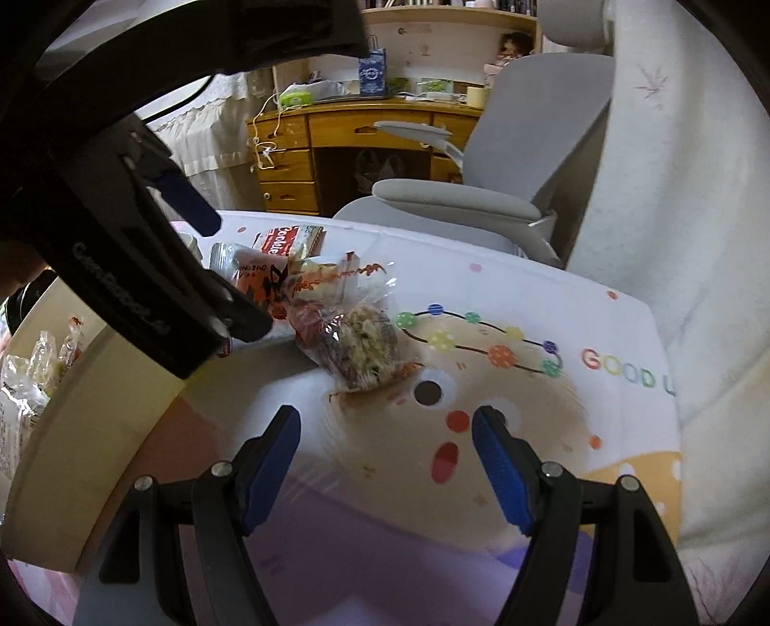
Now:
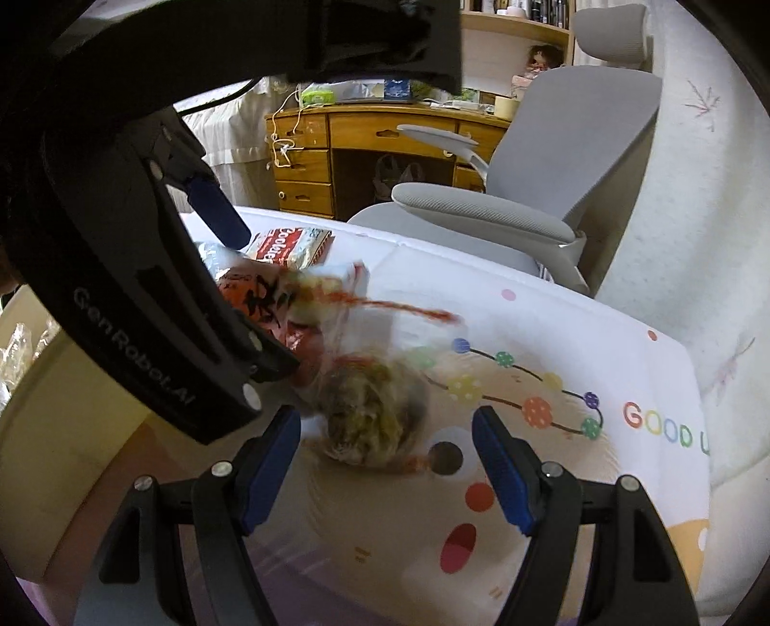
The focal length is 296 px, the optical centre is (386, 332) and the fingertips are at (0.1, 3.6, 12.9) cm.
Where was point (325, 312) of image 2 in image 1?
[325, 290]
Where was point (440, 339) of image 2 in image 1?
[418, 305]
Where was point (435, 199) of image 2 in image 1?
[411, 192]
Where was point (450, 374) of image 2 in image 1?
[428, 331]
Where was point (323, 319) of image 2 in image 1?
[325, 295]
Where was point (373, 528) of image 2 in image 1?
[375, 449]
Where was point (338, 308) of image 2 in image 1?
[336, 286]
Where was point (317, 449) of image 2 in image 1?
[326, 396]
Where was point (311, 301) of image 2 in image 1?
[314, 283]
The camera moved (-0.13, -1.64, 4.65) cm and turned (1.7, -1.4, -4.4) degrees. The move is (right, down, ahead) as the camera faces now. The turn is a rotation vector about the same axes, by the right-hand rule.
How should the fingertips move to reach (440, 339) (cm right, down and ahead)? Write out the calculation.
In image 1: (418, 305)
Lens distortion: small
Corrected for the turn = (418, 305) rotated by (-1.7, 1.4, 4.4) degrees = (427, 317)
Disparity in y = 317 − 339 = -22 px
Pixels from centre = 317 − 332 = -15 px
Depth = (focal length × move down − pixels from centre × move ahead) ÷ disparity = (296 × (-1.64) − (-15) × 4.65) ÷ (-22) = (-485.44 − (-69.75)) ÷ (-22) = -415.69 ÷ (-22) = 18.9 cm
Right of the camera = (x − centre x) × depth ÷ focal length = (440 − 386) × 18.9 ÷ 296 = 3.4 cm
Down from the camera = (y − centre y) × depth ÷ focal length = (339 − 332) × 18.9 ÷ 296 = 0.4 cm
From the fingertips = (right, down, depth) − fingertips = (3.4, 0.4, 18.9) − (0.1, 3.6, 12.9) = (3.3, -3.2, 6.0) cm
Is that point where the fingertips would close? no
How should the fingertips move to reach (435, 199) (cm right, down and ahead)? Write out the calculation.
In image 1: (411, 192)
Lens distortion: small
Corrected for the turn = (411, 192) rotated by (-1.7, 1.4, 4.4) degrees = (428, 205)
Disparity in x = 428 − 435 = -7 px, too small to triangulate
Estimated depth ≈ 29.1 cm
Right of the camera ≈ 5.2 cm
Down from the camera ≈ -14.2 cm
From the fingertips = (right, down, depth) − fingertips = (5.2, -14.2, 29.1) − (0.1, 3.6, 12.9) = (5.1, -17.8, 16.2) cm
Is that point where the fingertips would close? no
